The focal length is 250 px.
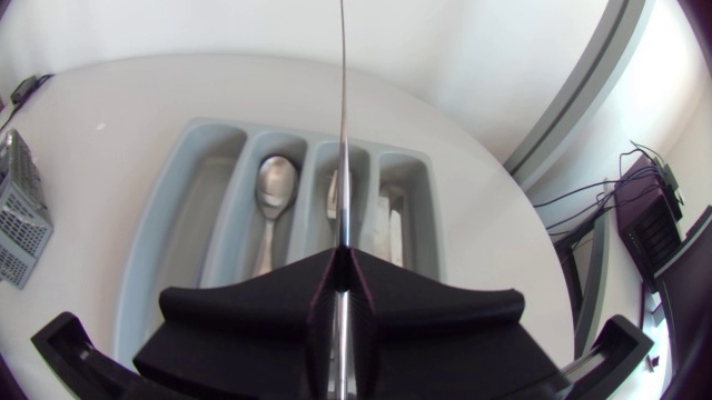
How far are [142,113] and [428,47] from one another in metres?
0.566

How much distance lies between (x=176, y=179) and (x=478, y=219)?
375mm

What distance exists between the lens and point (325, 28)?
1.433 ft

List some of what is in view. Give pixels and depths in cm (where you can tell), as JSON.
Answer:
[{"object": "spoon", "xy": [273, 183], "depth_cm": 25.9}, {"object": "knife", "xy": [343, 133]}]

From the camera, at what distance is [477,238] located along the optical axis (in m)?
0.296

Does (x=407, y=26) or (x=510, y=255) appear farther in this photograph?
(x=407, y=26)

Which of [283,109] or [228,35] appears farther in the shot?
[228,35]

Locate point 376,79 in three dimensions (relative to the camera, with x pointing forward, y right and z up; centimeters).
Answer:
(48.4, 6.3, 22.1)

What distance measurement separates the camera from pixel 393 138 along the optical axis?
37.8 centimetres

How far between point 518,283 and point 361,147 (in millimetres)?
276

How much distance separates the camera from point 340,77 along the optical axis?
46.3 centimetres

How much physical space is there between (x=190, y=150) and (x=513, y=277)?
42.6 centimetres

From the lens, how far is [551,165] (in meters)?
0.329

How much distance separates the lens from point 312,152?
0.251m

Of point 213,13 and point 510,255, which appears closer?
point 510,255

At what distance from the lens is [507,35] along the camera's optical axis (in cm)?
38.7

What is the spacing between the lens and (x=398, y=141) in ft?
1.233

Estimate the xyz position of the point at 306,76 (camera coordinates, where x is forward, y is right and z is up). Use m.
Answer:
(0.444, -0.075, 0.211)
